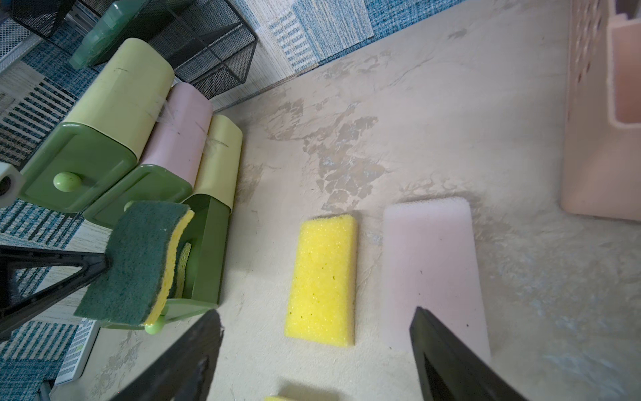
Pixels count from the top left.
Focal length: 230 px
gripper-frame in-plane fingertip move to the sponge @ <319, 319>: 0.1 cm to the right, 10.4 cm down
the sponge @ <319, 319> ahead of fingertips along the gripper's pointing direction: 8.2 cm
